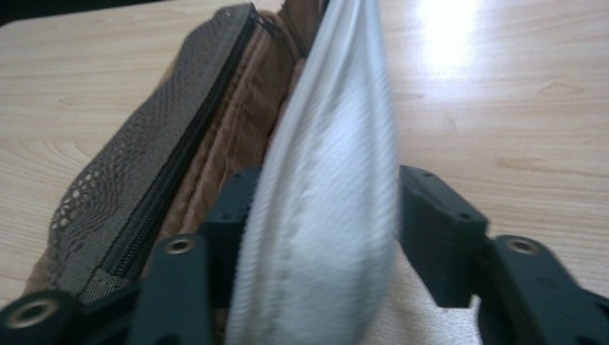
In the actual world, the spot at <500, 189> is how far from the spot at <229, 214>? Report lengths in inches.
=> ~5.2 inches
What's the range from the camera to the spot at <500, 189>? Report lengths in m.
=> ~0.146 metres
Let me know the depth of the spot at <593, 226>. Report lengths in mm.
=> ~127 millimetres
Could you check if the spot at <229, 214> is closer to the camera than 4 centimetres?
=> nope
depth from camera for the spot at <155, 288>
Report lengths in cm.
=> ~5.5 centimetres
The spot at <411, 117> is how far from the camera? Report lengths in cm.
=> ~18.6 centimetres
